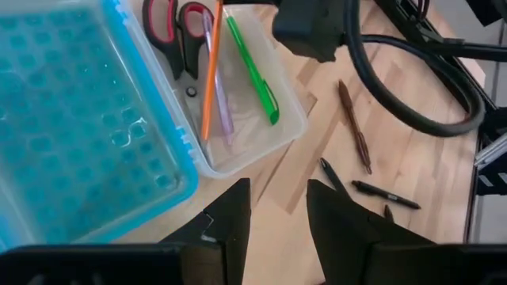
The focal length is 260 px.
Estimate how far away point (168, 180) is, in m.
0.238
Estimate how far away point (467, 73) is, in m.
0.563
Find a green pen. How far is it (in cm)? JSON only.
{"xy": [268, 100], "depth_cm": 30.1}
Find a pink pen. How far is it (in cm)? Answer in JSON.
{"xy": [227, 126], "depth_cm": 27.2}
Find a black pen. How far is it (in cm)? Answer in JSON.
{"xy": [368, 189], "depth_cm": 35.3}
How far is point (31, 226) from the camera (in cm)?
18.8
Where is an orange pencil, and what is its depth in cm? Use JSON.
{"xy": [210, 100], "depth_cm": 25.6}
